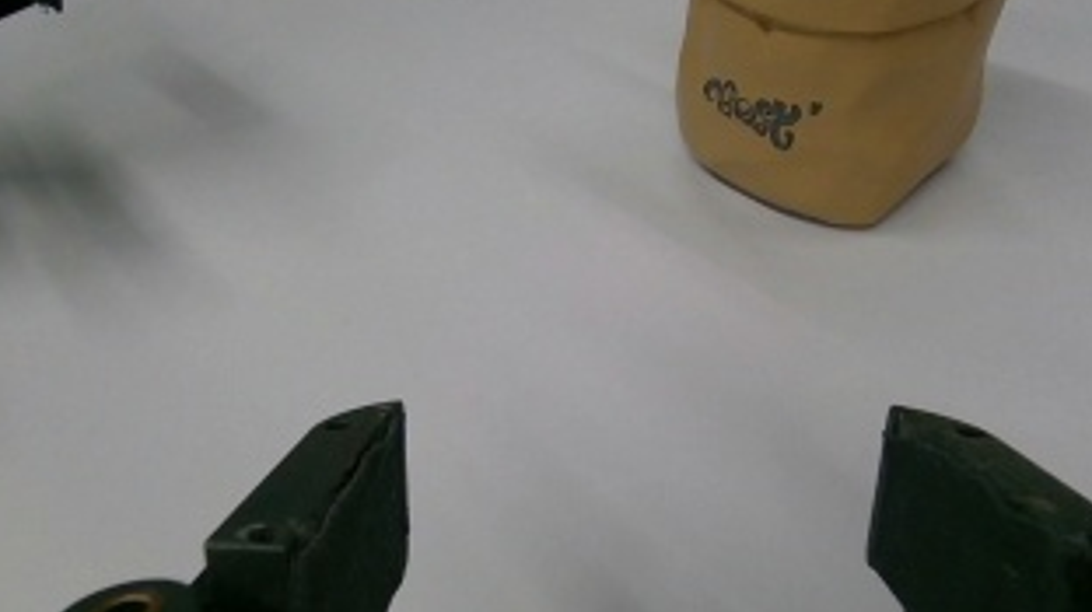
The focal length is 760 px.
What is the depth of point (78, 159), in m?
0.336
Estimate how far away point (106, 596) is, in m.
0.067
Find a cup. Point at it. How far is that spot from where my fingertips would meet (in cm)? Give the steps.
Where the fingertips would meet: pixel (625, 439), depth ≈ 11.2 cm
Cup: pixel (838, 78), depth ≈ 18.2 cm
Forward = object depth - fingertip depth = 18.2 - 11.2 = 7.0 cm
Right of the fingertips ≈ 5.6 cm
Down from the fingertips ≈ -8.2 cm
Total distance = sqrt(forward^2 + right^2 + down^2) = sqrt(7.0^2 + 5.6^2 + (-8.2)^2) = 12.1 cm
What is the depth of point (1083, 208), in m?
0.203
